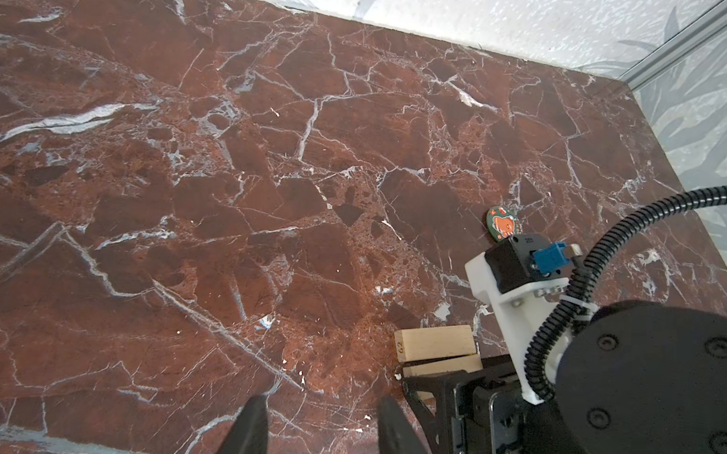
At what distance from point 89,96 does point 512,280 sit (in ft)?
1.19

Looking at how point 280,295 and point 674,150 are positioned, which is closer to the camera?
point 280,295

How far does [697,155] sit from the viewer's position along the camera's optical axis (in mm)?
659

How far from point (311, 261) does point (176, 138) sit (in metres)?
0.16

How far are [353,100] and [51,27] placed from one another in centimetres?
30.0

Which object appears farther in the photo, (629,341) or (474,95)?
(474,95)

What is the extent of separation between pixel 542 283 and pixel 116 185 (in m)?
0.32

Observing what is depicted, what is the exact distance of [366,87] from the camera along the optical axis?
401 mm

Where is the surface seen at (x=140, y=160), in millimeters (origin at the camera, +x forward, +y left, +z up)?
(256, 194, 54)

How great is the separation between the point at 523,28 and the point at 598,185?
10.52 inches

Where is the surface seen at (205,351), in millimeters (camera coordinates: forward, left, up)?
(226, 120, -88)

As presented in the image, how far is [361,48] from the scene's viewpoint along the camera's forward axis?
0.42 m

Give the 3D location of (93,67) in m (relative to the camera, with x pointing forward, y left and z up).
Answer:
(0.268, 0.249, 0.138)

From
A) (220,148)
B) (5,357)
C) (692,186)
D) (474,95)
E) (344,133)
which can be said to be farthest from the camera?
(692,186)

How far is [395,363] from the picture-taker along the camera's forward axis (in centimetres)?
28.6

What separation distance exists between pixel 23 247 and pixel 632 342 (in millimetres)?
347

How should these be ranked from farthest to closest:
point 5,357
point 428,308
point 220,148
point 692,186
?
point 692,186 → point 428,308 → point 220,148 → point 5,357

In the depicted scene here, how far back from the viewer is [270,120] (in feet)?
1.07

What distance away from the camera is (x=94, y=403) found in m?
0.19

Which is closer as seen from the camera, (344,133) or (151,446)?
(151,446)

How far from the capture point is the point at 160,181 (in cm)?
25.7

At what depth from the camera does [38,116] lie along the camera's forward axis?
23.4 cm

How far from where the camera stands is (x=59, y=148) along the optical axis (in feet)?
0.76
